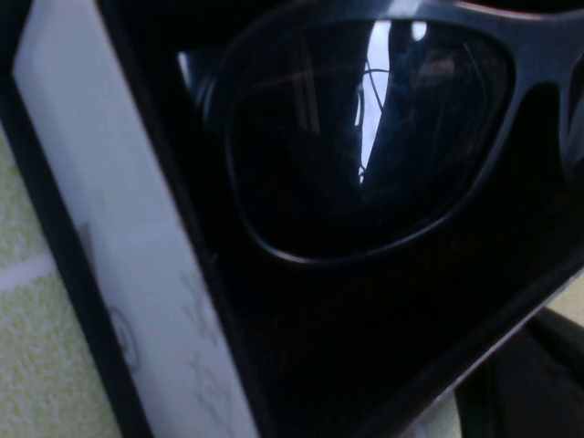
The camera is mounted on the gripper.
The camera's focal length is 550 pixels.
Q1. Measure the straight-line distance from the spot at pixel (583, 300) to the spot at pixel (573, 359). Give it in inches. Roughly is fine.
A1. 4

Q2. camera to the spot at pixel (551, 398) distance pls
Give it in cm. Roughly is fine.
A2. 7

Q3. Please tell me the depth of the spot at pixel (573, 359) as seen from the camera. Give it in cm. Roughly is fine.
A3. 9

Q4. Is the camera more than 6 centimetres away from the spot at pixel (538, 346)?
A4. yep

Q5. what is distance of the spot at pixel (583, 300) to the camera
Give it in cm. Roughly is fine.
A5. 17

